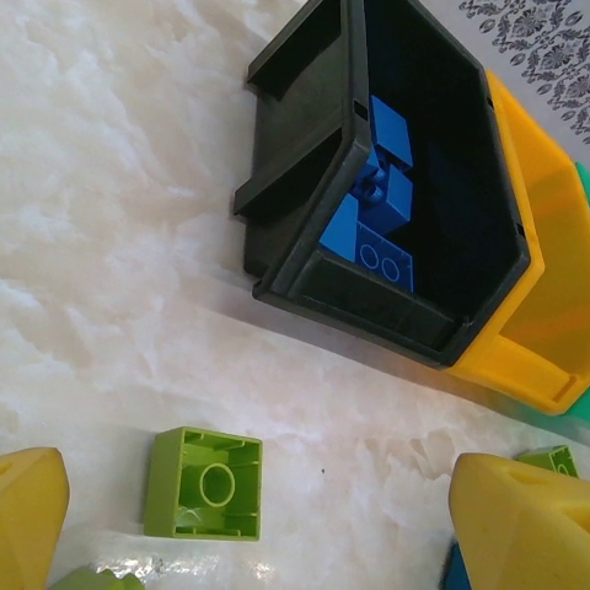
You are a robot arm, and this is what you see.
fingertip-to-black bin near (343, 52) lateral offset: 3.3 centimetres to the right
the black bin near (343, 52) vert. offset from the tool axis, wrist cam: 7.6 centimetres up
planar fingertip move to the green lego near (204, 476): 1.8 centimetres to the left, 4.9 centimetres down
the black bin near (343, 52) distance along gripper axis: 14.4 centimetres
